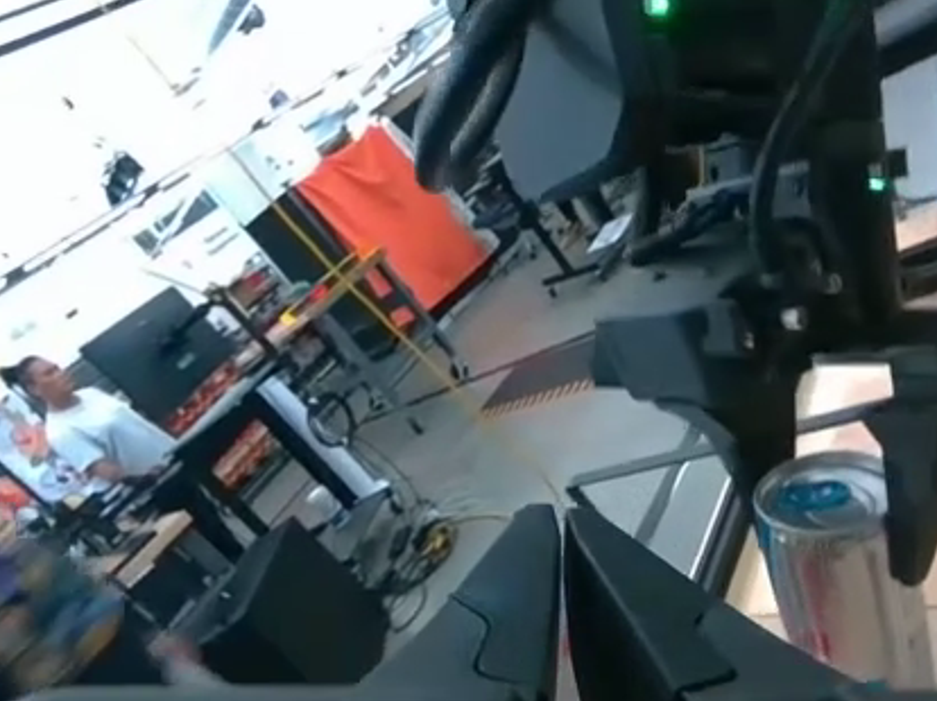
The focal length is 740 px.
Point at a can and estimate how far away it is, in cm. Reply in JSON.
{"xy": [852, 613], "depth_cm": 25.8}
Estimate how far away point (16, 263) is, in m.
4.276
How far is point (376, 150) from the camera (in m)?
5.464
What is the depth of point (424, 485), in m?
3.828
